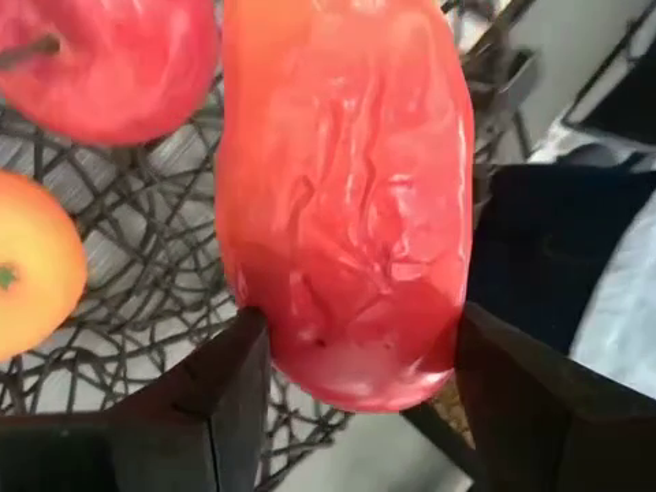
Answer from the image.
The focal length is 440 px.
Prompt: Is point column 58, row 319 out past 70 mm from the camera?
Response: Yes.

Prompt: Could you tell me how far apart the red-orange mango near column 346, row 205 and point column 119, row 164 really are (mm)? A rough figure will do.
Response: 177 mm.

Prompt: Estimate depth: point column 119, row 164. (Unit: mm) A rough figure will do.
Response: 229 mm.

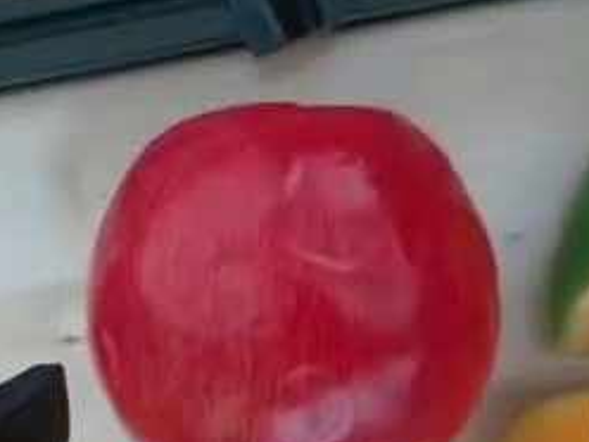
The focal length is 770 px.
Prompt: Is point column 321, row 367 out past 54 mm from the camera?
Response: Yes.

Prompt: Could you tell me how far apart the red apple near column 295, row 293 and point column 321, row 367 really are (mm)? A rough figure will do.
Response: 13 mm.

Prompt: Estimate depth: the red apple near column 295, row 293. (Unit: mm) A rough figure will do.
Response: 129 mm.

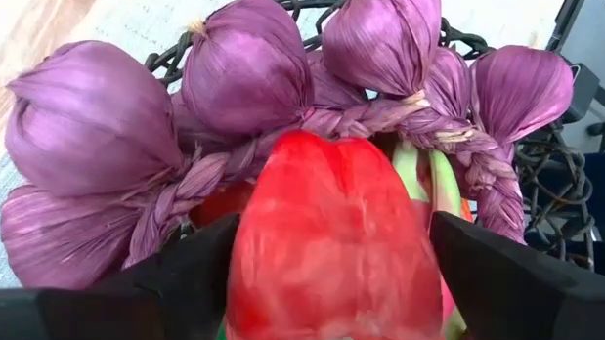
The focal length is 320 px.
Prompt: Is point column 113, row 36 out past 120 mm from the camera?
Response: Yes.

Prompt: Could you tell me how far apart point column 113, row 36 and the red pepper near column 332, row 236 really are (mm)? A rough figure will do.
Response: 255 mm.

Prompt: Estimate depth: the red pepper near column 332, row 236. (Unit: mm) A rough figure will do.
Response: 90 mm.

